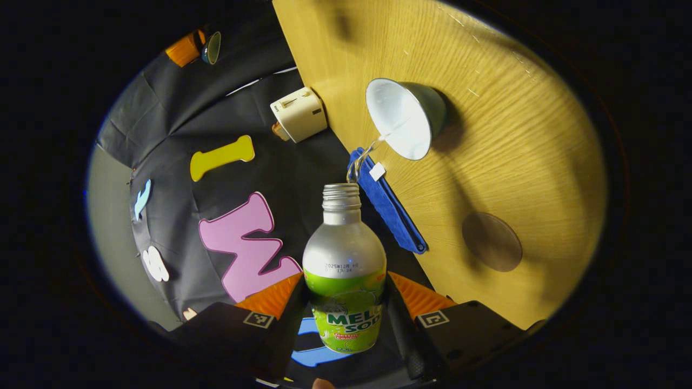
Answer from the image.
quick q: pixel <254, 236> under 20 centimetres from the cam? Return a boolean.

false

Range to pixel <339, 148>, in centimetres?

roughly 60.5 centimetres

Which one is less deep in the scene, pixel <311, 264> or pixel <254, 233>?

pixel <311, 264>

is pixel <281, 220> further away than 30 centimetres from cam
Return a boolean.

true

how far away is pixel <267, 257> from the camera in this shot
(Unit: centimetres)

roughly 44.3 centimetres

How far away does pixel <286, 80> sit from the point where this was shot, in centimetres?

roughly 46.2 centimetres

